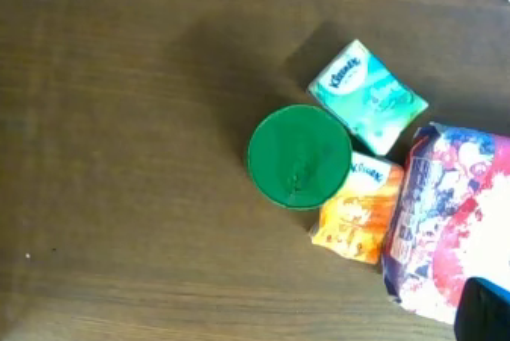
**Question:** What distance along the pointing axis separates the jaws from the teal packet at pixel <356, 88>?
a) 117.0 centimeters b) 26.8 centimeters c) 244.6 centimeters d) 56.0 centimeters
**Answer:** b) 26.8 centimeters

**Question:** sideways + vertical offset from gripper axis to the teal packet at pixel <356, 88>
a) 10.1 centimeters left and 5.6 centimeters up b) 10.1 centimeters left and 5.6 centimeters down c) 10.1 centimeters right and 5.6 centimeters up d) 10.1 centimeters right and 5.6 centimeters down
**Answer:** d) 10.1 centimeters right and 5.6 centimeters down

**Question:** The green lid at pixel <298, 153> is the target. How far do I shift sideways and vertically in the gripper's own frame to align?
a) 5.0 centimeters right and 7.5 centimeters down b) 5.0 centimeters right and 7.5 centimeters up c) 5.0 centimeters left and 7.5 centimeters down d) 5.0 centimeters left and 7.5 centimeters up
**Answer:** a) 5.0 centimeters right and 7.5 centimeters down

